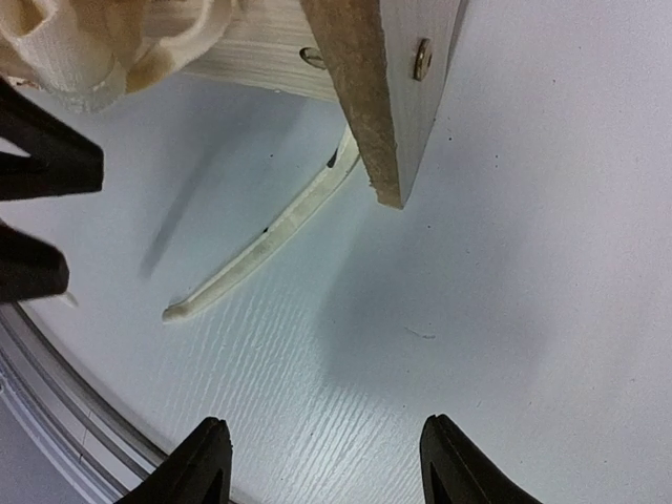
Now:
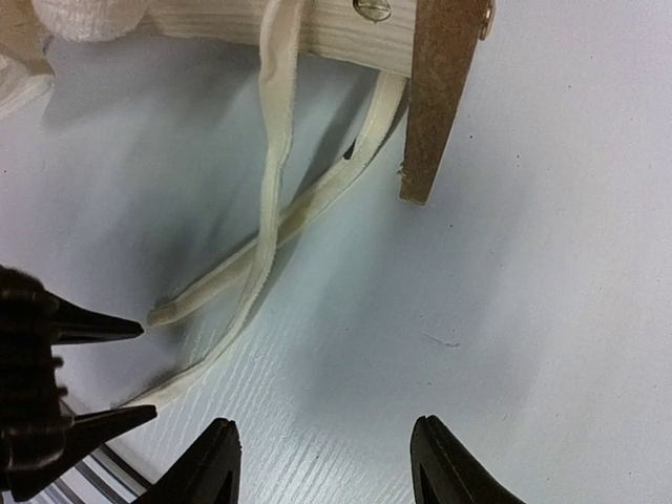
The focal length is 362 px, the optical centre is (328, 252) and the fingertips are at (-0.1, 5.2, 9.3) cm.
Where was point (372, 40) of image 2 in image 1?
[324, 83]
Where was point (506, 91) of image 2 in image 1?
[487, 91]
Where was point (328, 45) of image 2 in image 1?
[289, 85]
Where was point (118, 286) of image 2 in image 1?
[136, 288]
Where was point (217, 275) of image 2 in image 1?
[221, 278]
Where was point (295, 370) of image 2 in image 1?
[291, 358]
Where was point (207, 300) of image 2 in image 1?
[215, 300]
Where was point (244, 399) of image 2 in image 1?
[248, 383]
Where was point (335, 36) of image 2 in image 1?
[294, 78]
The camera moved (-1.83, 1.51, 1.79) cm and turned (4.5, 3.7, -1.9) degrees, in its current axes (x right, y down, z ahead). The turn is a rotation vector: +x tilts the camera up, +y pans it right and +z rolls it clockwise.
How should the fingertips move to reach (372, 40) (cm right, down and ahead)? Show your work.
Match in image 1: (324, 83)
Lens distortion: too large to triangulate
Depth by eye ~ 8.7 cm
Right of the camera ~ 1.2 cm
Down from the camera ~ -5.8 cm
From the fingertips = (right, down, depth) - fingertips = (1.2, -5.8, 8.7) - (-0.1, 5.2, 9.3) = (1.3, -11.0, -0.6) cm
If I closed now, would that point be between the fingertips? no
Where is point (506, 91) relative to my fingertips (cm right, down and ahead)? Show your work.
Match in image 1: (487, 91)
Lens distortion: too large to triangulate
Depth by eye ~ 16.9 cm
Right of the camera ~ 9.8 cm
Down from the camera ~ -8.8 cm
From the fingertips = (right, down, depth) - fingertips = (9.8, -8.8, 16.9) - (-0.1, 5.2, 9.3) = (9.9, -14.0, 7.6) cm
If I closed now, would that point be between the fingertips? no
